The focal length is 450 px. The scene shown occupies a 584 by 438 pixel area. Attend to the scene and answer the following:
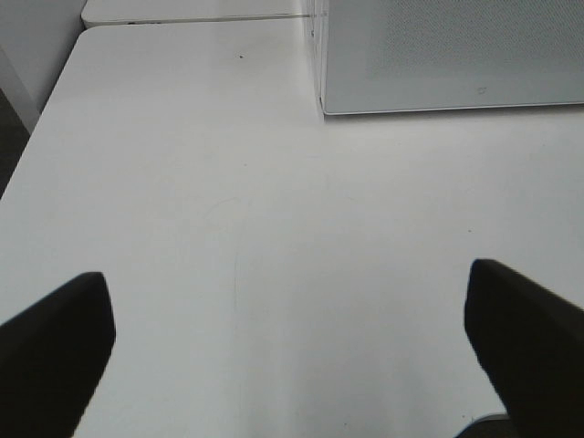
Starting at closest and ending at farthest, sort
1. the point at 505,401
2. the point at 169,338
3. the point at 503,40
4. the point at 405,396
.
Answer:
the point at 505,401 → the point at 405,396 → the point at 169,338 → the point at 503,40

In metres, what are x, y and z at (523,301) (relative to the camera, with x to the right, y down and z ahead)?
(0.049, 0.022, 0.096)

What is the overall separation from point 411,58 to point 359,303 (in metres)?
0.261

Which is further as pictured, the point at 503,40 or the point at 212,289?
the point at 503,40

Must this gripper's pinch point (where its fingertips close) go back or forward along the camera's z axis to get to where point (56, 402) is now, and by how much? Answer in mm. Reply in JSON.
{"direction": "back", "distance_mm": 26}

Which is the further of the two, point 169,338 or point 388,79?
point 388,79

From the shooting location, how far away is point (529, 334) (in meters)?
0.095

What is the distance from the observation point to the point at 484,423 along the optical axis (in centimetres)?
32.8

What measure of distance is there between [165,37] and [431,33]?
39.6 centimetres

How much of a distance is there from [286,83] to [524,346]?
0.532 m

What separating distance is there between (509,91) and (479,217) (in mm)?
169

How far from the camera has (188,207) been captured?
46.1 centimetres

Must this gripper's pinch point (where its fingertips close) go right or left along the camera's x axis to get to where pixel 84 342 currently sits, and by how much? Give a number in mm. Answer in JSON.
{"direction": "left", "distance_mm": 48}

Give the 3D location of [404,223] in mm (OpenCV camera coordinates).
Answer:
(112, 24, 444)

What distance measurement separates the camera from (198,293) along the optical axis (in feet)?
1.308

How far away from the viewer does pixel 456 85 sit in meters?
0.505

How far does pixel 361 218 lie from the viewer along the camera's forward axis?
44.9cm

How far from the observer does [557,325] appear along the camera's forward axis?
86mm

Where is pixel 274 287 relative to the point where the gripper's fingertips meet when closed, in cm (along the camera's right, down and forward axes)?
(-1.4, 4.7, 28.0)

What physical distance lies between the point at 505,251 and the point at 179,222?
1.026ft

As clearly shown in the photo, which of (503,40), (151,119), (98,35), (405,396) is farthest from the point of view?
(98,35)

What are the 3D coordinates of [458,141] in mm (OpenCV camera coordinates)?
(191, -65, 515)

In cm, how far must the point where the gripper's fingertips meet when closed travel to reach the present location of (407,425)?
26.0

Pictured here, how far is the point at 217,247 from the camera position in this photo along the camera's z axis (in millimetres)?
429

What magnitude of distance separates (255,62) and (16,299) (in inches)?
16.01

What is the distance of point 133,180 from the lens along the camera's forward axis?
48.8cm
